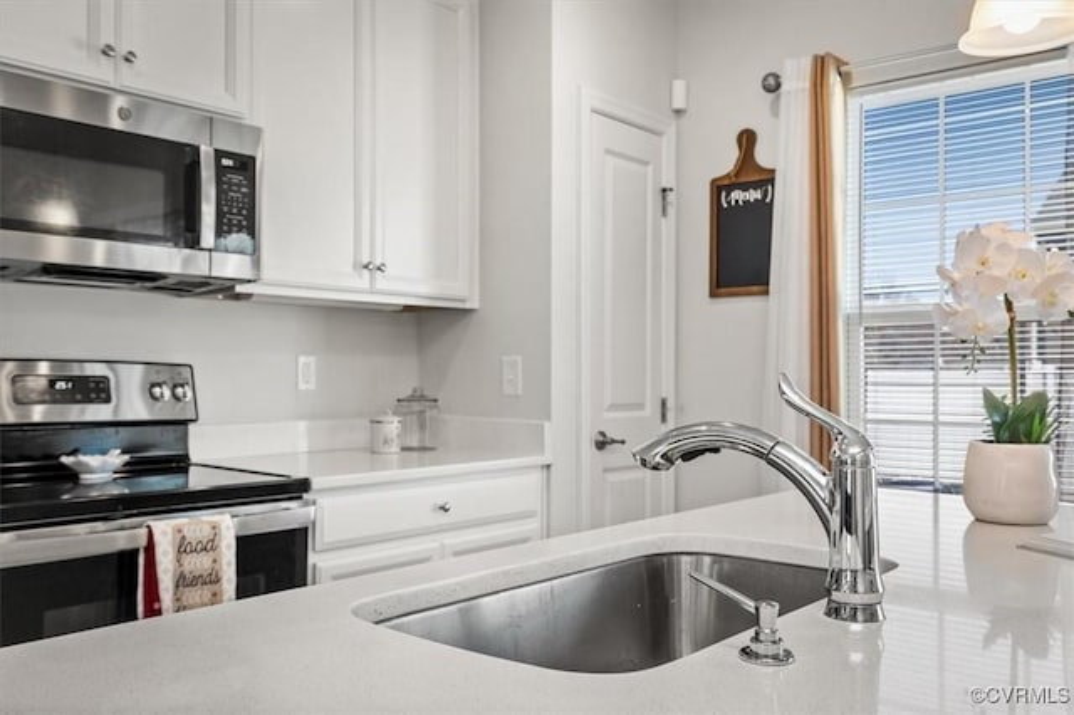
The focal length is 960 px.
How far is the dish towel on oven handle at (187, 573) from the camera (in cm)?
209.6
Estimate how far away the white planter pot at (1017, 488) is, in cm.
172.2
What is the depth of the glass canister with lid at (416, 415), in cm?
332.0
